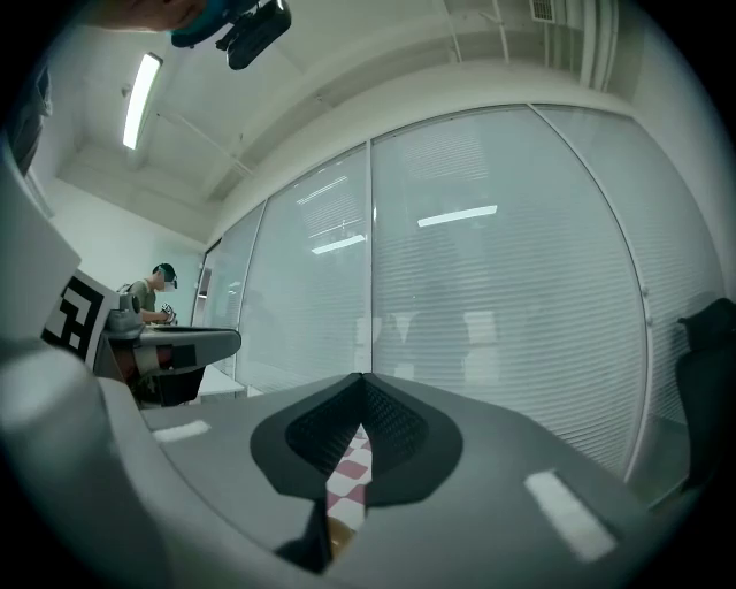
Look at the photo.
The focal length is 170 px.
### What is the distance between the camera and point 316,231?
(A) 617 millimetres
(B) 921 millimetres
B

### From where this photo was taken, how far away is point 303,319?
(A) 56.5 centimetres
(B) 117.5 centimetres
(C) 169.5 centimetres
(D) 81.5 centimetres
D

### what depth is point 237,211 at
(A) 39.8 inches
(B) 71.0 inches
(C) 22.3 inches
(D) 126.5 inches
B

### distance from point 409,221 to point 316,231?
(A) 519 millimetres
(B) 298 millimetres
A

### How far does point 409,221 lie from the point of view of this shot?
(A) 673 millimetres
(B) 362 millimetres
A

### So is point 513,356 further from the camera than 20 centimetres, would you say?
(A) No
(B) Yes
B

